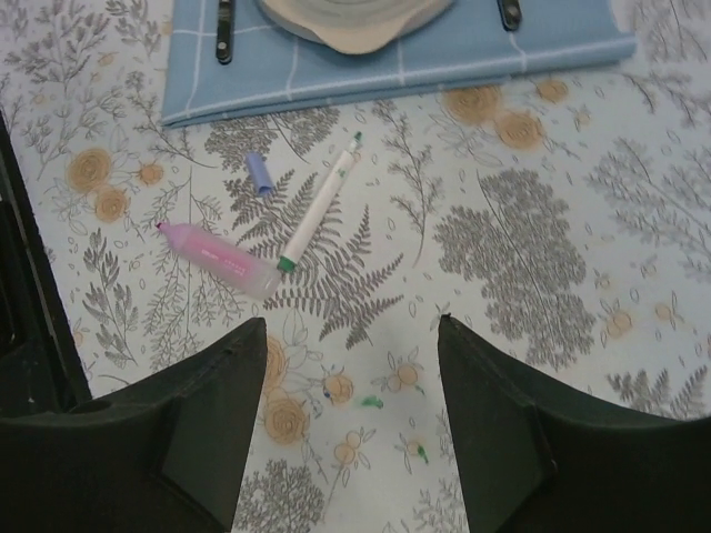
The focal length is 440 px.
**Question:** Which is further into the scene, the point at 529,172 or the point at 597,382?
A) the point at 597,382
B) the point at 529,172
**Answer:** B

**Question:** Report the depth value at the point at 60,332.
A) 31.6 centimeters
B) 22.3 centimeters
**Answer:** A

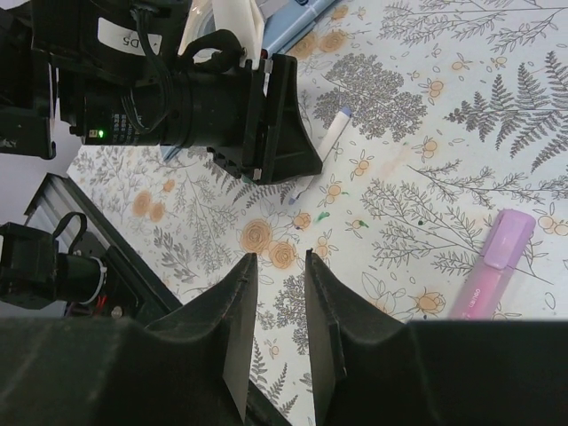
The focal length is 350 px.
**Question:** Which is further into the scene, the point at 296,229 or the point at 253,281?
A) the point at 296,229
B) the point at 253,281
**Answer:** A

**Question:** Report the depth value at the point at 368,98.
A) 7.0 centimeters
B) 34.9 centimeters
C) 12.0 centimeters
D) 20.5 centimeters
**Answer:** B

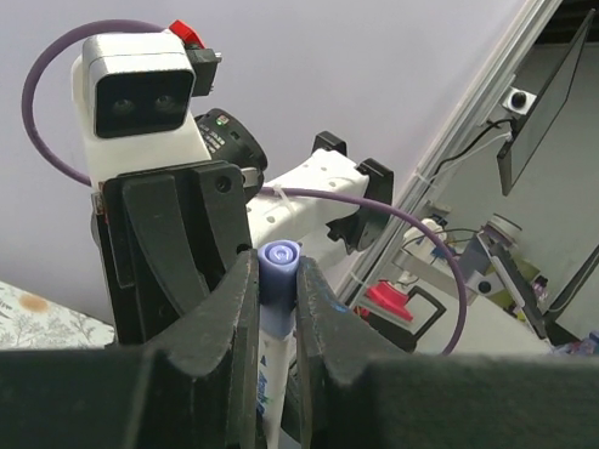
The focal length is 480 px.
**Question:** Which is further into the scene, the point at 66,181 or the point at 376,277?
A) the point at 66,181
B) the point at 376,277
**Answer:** B

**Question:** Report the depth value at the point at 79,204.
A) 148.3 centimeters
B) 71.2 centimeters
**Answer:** B

